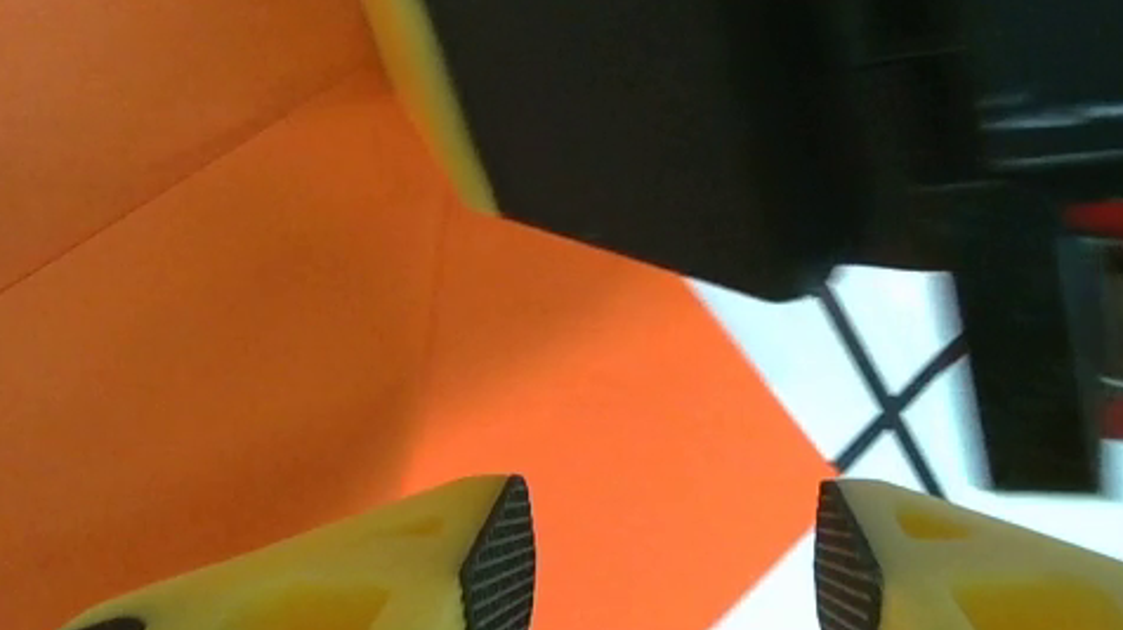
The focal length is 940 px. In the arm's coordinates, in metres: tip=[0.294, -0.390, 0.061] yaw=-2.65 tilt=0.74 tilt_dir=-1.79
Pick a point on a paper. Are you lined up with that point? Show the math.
Paper: pixel (192, 315)
Where the gripper would land if it went straight down: (501, 438)
Error right in the image ~ -0.041 m
Error up in the image ~ 0.019 m
Image right, in the arm's axes = (cos(yaw), sin(yaw)) = (cos(-2.65), sin(-2.65)) = (-0.882, -0.472)
Image up, in the arm's axes = (-sin(yaw), cos(yaw)) = (0.472, -0.882)
Move = error right * image right + error up * image up = -0.041 * (-0.882, -0.472) + 0.019 * (0.472, -0.882) = (0.045, 0.003) m
Goal = tip + move = (0.294, -0.390) + (0.045, 0.003) = (0.339, -0.387) m
Length of the move = sqrt(0.045**2 + 0.003**2) = 0.045 m
Lined up (within 0.02 m)? 0.045 >= 0.02, so no
